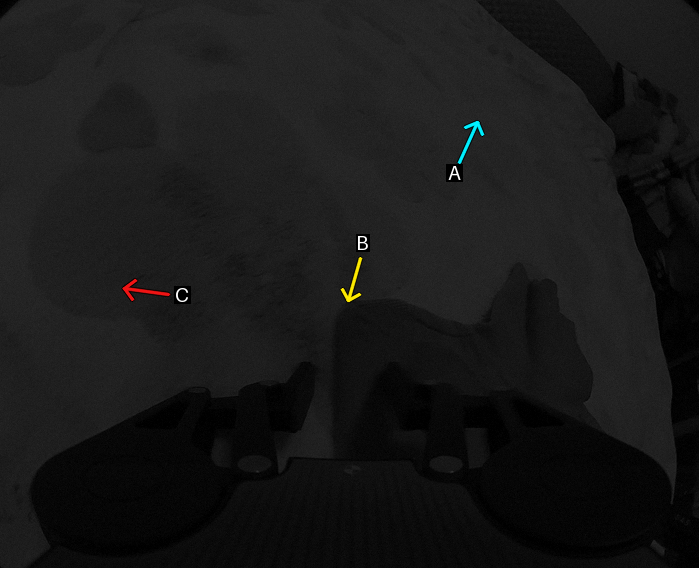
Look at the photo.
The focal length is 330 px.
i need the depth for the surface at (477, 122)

42.5 cm.

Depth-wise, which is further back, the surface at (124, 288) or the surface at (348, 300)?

The surface at (348, 300).

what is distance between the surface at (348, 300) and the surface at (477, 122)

41.2 cm.

